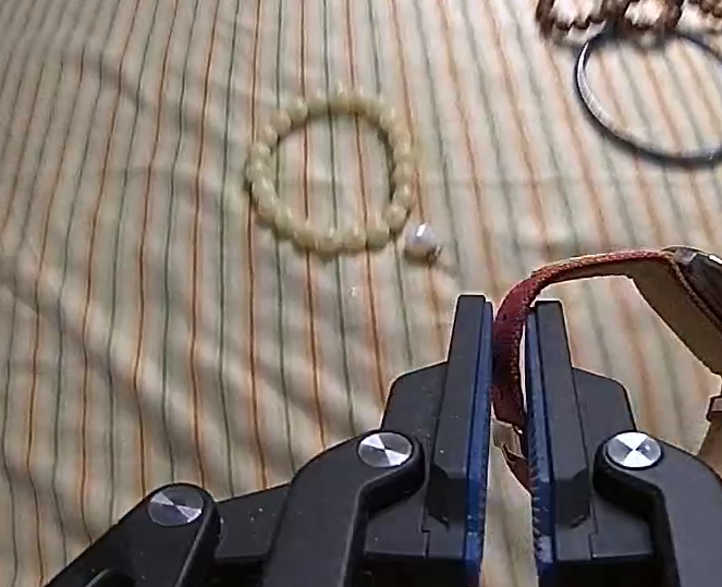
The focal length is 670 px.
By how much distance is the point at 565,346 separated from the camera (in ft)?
0.321

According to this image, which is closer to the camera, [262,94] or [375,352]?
[375,352]

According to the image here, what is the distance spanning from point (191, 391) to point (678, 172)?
0.567ft

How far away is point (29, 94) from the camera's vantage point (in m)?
0.237

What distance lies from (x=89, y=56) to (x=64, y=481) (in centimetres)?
16.0

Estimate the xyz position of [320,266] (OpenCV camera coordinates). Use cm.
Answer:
(-1.2, -0.8, 20.4)

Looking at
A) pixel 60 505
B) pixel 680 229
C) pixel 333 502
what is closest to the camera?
pixel 333 502

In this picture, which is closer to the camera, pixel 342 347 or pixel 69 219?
pixel 342 347

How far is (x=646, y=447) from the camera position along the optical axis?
77 mm

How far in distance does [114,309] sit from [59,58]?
0.114m

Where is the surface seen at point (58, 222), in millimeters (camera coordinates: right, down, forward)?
(-105, -19, 215)

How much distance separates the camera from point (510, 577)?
0.166m

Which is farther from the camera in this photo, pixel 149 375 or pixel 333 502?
pixel 149 375

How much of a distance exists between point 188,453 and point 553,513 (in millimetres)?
133

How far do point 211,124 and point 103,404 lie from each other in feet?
0.335

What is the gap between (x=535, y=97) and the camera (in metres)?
0.223

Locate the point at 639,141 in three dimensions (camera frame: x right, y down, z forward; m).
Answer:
(0.095, -0.051, 0.211)

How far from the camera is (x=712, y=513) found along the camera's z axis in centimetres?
6.4

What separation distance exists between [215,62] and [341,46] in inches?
1.92

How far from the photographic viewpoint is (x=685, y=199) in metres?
0.203

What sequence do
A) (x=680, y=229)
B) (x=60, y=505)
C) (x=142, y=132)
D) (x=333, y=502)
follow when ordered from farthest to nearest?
1. (x=142, y=132)
2. (x=680, y=229)
3. (x=60, y=505)
4. (x=333, y=502)

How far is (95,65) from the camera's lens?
0.240 meters

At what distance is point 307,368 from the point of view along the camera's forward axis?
0.632 ft
